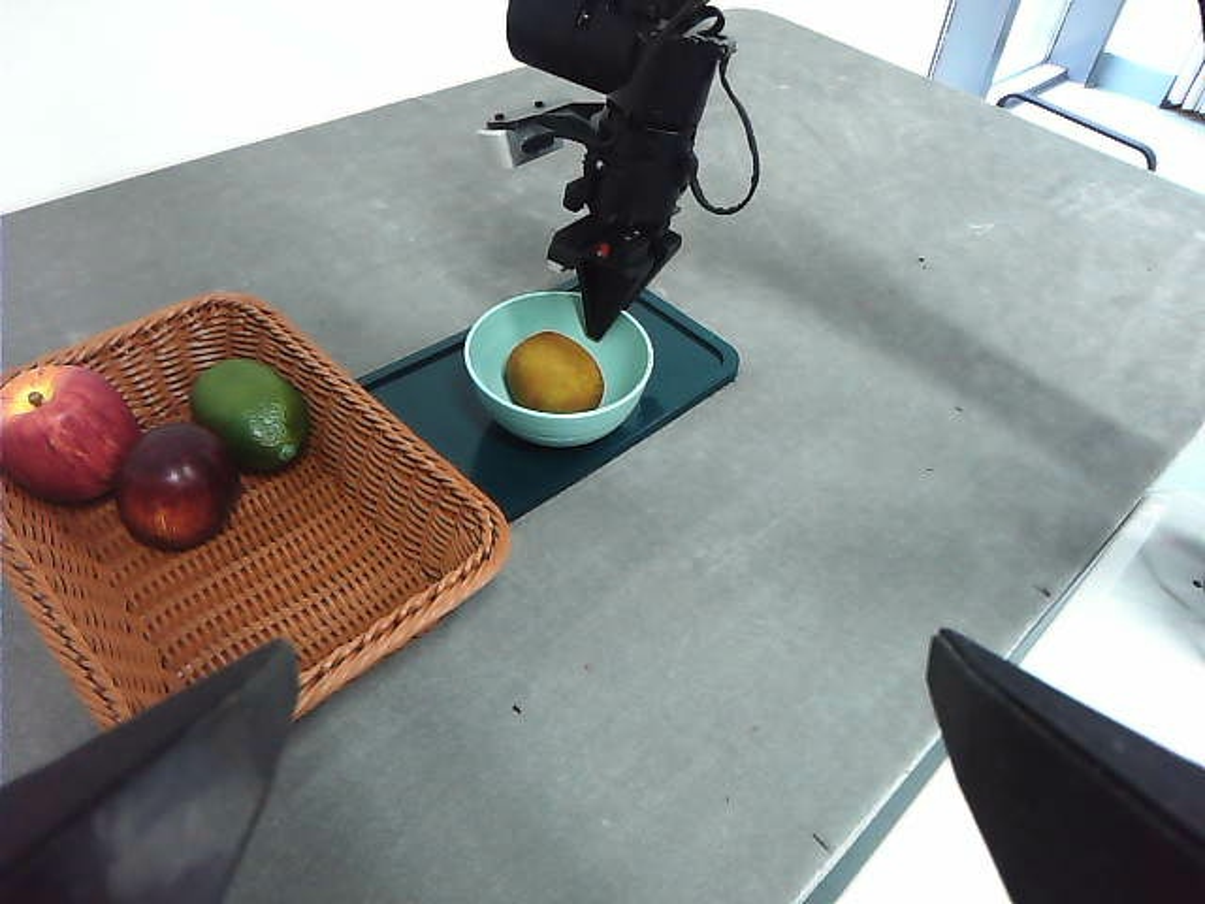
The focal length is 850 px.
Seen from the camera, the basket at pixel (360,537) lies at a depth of 49.5 centimeters.
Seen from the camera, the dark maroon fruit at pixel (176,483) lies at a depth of 44.4 centimeters.
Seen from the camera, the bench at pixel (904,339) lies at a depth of 68.3 centimeters.
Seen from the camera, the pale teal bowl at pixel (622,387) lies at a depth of 57.6 centimeters.
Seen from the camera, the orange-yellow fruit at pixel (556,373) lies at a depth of 54.8 centimeters.
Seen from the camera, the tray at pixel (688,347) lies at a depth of 65.0 centimeters.
